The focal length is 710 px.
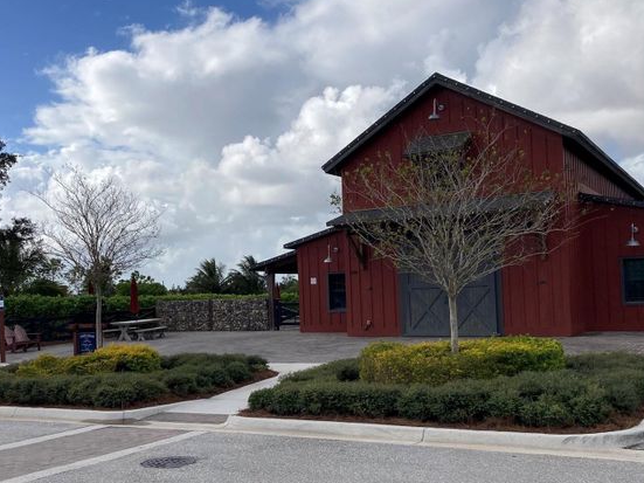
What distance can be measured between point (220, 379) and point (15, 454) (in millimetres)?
4629

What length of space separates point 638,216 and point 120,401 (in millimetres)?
15093

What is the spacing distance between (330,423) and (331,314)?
15.4m

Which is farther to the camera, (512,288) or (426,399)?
(512,288)

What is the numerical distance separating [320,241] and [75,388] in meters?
14.0

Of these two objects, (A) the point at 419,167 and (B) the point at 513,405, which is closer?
(B) the point at 513,405

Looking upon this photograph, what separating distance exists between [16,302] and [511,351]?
24458 mm

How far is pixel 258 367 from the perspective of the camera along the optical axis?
46.3 ft

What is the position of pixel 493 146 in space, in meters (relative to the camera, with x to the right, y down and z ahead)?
(4.35, -2.39, 18.56)

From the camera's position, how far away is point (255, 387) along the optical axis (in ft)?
41.0

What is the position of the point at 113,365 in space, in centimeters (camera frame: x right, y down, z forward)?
(-384, 229, 1285)

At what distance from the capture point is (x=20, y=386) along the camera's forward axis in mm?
11682

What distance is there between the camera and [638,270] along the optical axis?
19.9m

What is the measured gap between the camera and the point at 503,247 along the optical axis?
12.8 metres

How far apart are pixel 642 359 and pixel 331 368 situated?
15.5 feet

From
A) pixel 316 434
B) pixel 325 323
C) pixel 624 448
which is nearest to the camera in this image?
pixel 624 448

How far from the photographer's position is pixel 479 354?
396 inches

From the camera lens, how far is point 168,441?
849cm

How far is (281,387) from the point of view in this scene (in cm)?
989

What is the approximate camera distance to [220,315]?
99.4 feet

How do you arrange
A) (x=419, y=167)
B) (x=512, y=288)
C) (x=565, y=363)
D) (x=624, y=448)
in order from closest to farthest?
1. (x=624, y=448)
2. (x=565, y=363)
3. (x=419, y=167)
4. (x=512, y=288)

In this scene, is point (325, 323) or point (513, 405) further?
point (325, 323)

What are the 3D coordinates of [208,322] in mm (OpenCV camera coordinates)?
(-4910, 3495, 30462)
